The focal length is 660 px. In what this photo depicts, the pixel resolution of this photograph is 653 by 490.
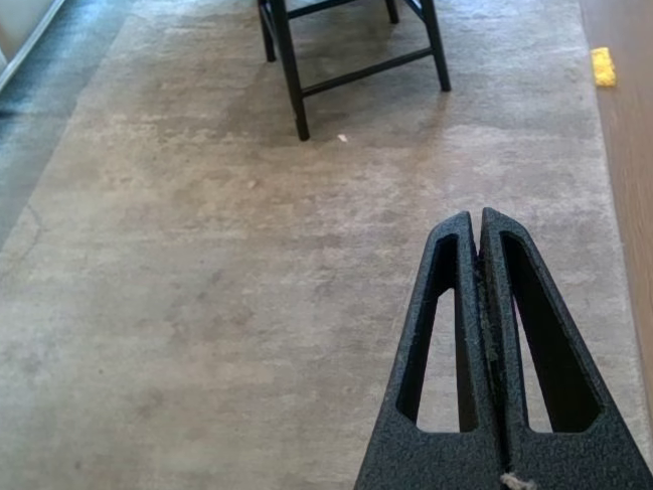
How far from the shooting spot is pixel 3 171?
1855 millimetres

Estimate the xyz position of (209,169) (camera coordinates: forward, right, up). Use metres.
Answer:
(1.703, -0.286, 0.187)

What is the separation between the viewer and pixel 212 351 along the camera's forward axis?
135.6 centimetres

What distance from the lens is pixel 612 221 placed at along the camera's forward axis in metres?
1.350

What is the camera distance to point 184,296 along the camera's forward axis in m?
1.462

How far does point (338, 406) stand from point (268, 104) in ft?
3.076

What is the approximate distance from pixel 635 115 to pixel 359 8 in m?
0.933

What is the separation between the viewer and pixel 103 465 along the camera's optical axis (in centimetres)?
124.8

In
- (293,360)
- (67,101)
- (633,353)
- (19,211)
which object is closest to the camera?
(633,353)

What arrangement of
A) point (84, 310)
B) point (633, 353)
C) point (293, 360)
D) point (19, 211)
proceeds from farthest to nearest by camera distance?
point (19, 211), point (84, 310), point (293, 360), point (633, 353)

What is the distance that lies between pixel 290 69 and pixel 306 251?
0.449m

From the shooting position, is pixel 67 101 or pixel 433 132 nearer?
pixel 433 132

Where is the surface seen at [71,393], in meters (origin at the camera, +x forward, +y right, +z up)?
(1.361, -0.497, -0.297)

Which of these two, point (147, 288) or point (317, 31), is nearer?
point (147, 288)

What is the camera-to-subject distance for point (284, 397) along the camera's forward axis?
4.117ft

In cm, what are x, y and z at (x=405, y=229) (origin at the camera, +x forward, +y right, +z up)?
(145.1, 18.0, 3.2)

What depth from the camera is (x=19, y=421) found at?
53.14 inches

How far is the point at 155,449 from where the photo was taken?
4.094 feet

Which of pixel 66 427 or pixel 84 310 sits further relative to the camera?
pixel 84 310

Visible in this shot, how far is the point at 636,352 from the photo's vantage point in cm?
114.8

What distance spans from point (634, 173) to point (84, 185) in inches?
53.34

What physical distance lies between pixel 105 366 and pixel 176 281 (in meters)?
0.230

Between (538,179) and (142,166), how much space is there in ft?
3.287
